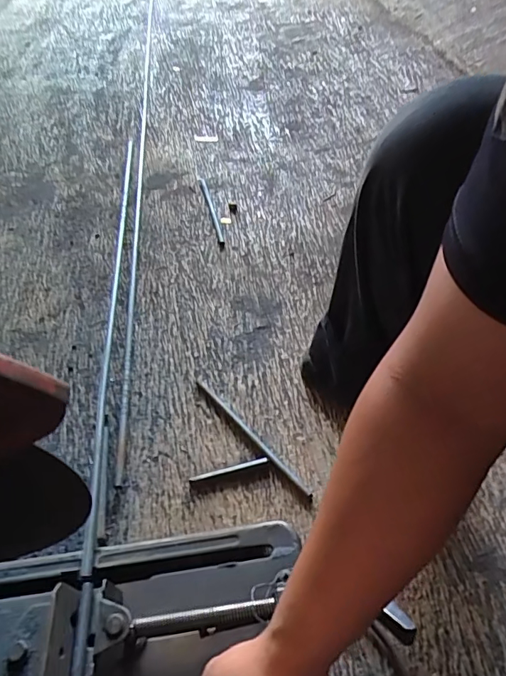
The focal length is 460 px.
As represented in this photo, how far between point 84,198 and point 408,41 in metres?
1.30

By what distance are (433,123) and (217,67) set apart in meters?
1.54

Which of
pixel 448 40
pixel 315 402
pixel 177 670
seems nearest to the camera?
pixel 177 670

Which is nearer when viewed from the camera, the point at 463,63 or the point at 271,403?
the point at 271,403

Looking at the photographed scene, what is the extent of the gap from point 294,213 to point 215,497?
64.9 centimetres

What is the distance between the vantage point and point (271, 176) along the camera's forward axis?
1115mm

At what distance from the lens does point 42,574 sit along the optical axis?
1.659 ft

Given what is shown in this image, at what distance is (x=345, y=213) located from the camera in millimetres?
1013

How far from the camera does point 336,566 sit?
1.036ft

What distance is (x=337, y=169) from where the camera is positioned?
1129 mm

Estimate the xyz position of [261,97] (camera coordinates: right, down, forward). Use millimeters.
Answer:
(27, -738, 1411)

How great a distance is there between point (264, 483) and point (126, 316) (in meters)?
0.41

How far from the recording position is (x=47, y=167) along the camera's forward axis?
1198mm

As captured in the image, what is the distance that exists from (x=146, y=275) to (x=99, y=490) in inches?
17.37

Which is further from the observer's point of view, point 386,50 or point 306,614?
point 386,50

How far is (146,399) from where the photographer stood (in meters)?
0.73

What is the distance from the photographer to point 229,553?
51.3 cm

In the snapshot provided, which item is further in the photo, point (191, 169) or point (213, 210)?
point (191, 169)

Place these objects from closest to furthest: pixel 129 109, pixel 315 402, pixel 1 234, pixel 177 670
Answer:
pixel 177 670
pixel 315 402
pixel 1 234
pixel 129 109

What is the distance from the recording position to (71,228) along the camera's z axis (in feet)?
3.36

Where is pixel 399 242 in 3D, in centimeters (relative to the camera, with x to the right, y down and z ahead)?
(11.4, -7.4, 35.6)

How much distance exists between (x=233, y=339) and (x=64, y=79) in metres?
1.37

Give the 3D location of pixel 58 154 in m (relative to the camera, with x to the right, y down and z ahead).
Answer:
(-0.525, -0.494, 1.243)
